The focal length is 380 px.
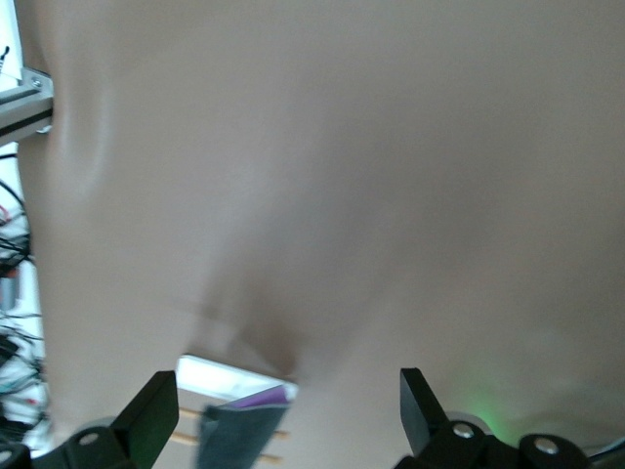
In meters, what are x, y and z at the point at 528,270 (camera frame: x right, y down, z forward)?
(0.317, 0.051, 0.557)

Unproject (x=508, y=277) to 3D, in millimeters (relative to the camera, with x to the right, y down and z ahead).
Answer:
(292, 62, 568)

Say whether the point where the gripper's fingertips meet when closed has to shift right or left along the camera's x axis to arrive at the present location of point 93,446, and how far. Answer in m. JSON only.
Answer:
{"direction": "left", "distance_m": 0.048}

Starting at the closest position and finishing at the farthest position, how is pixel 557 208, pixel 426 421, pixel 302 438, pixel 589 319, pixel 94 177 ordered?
pixel 426 421, pixel 557 208, pixel 94 177, pixel 589 319, pixel 302 438

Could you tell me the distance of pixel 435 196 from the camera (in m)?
0.51

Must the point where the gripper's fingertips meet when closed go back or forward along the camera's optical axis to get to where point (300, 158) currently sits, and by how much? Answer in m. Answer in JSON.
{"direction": "forward", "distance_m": 0.336}

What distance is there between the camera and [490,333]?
0.63 m

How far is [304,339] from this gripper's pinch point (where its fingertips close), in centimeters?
53.9

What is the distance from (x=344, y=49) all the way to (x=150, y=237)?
0.40 meters

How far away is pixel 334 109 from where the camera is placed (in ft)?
1.51

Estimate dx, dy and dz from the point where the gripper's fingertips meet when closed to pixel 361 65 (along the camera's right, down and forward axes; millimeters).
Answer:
(64, -254, 266)

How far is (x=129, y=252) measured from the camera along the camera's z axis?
61.2 centimetres

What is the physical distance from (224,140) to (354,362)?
46.4 cm

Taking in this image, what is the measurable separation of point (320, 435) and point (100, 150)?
0.73 m

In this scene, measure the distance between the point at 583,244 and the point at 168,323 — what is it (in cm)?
68.4

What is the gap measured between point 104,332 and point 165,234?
0.966ft

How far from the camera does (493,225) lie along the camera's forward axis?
1.725ft

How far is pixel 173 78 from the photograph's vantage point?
457mm

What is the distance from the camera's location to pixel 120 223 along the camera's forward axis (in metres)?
0.58

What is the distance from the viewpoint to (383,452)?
861mm

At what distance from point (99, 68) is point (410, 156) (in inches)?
15.77

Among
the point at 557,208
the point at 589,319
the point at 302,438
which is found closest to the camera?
the point at 557,208

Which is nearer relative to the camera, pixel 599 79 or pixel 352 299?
pixel 599 79

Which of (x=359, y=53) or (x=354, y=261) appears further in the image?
(x=354, y=261)

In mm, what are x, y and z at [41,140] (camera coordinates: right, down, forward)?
(-375, -131, 513)

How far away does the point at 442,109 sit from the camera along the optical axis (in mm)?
448

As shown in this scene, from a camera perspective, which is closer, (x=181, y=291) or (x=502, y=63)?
(x=502, y=63)
